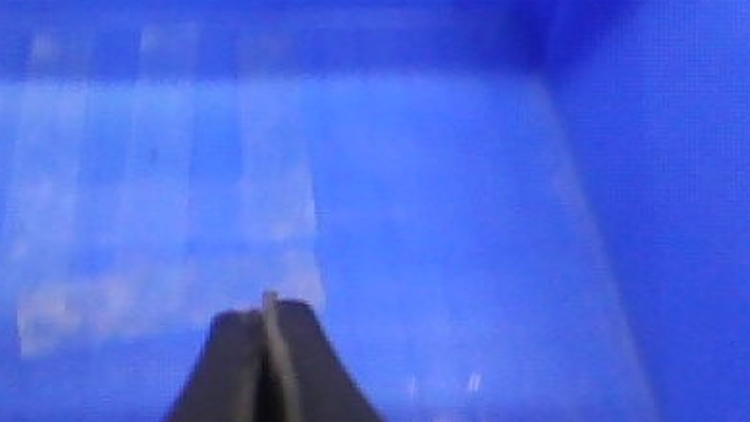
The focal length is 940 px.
Q: so is the blue supply crate @ (53,45) left of the tool tip or what
A: Yes.
Q: Tell me how much farther the gripper must advance to line up with the blue supply crate @ (53,45). (in mm) A rough figure will do. Spell it out.
A: Three hundred fifty-eight millimetres.
